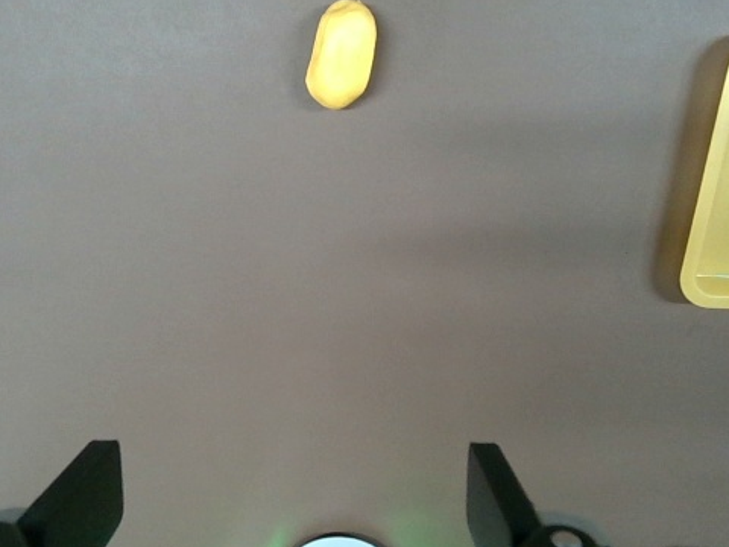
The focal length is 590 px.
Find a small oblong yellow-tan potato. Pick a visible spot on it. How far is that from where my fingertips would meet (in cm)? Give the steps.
Where the fingertips would meet: at (295, 481), depth ~ 16.4 cm
Small oblong yellow-tan potato: at (339, 69), depth ~ 51.2 cm
Forward = object depth - fingertip depth = 51.2 - 16.4 = 34.8 cm
Right of the fingertips ~ 1.6 cm
Down from the fingertips ~ -22.7 cm
Straight-line distance = sqrt(forward**2 + right**2 + down**2) = sqrt(34.8**2 + 1.6**2 + (-22.7)**2) = 41.6 cm
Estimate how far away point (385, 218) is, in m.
0.594
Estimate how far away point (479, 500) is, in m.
0.140
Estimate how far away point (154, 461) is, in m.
0.695
